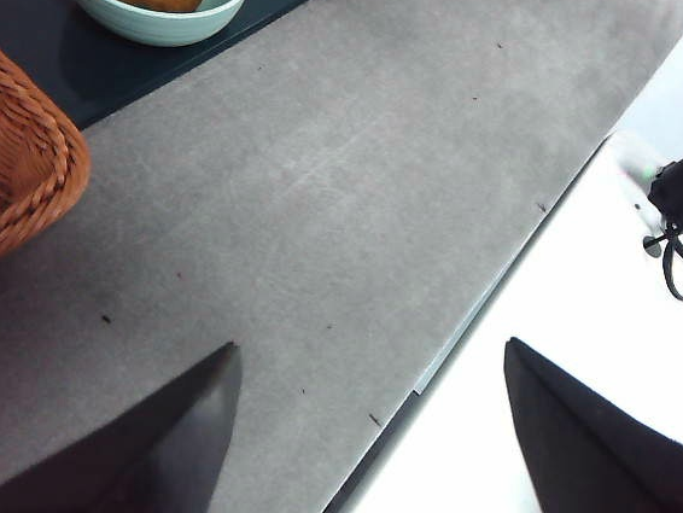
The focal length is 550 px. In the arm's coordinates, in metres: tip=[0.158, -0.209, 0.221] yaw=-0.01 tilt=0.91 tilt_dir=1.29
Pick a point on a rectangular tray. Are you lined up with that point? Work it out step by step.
Rectangular tray: at (93, 71)
Spot straight below the gripper: (253, 456)
Gap right in the image ≈ -0.122 m
Gap up in the image ≈ 0.213 m
Image right, in the arm's axes = (cos(yaw), sin(yaw)) = (cos(-0.01), sin(-0.01)) = (1.000, -0.010)
Image up, in the arm's axes = (-sin(yaw), cos(yaw)) = (0.010, 1.000)
Move = gap right × image right + gap up × image up = -0.122 × (1.000, -0.010) + 0.213 × (0.010, 1.000) = (-0.120, 0.214) m
New position = tip + move = (0.158, -0.209) + (-0.120, 0.214) = (0.038, 0.005) m
Length of the move = √((-0.120)² + 0.214²) = 0.245 m
Lined up (within 0.02 m)? 0.245 ≥ 0.02, so no
